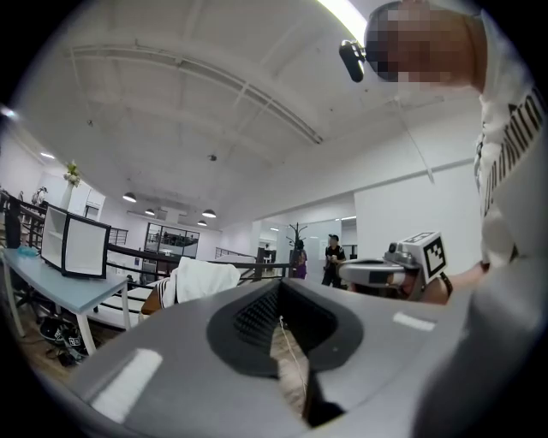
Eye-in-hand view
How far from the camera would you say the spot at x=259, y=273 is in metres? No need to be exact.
3.6 meters

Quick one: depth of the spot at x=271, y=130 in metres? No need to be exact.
2.5 meters

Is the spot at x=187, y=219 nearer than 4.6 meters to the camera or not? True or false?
False

